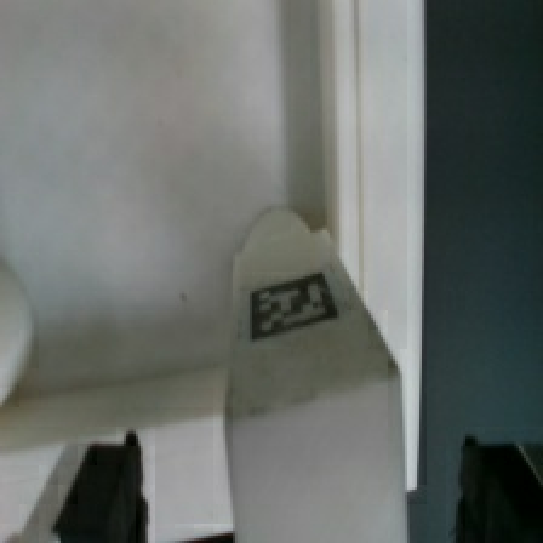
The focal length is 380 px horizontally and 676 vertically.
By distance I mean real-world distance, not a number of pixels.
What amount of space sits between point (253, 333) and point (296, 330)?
0.41 inches

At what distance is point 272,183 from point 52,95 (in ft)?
0.278

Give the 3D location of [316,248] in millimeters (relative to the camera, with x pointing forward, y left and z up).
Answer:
(125, -13, 4)

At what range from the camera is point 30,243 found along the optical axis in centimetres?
15.1

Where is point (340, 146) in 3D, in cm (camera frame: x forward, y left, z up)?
(12.6, -2.1, 2.2)

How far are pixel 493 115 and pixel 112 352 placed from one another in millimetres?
166

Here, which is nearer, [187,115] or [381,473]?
[381,473]

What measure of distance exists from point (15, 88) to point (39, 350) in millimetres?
58

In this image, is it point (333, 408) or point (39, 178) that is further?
point (39, 178)

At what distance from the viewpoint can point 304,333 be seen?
0.281 ft

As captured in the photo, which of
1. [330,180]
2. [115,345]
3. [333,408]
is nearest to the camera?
[333,408]

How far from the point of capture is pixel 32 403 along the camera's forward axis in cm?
15.7

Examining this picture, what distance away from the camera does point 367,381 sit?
0.068 metres

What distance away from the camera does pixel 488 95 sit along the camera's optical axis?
0.156 m

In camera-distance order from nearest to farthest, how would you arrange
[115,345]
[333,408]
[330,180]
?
[333,408], [330,180], [115,345]

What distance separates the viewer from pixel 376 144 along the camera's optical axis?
0.414 feet

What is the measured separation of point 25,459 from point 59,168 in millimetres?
61

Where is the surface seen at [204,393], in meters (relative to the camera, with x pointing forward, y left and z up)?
(0.151, 0.028, -0.028)

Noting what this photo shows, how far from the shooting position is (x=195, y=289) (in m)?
0.158

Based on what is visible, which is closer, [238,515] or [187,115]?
[238,515]

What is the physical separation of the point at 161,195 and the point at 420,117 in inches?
3.82

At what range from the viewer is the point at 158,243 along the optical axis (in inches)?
6.07

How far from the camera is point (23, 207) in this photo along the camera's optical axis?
148 millimetres
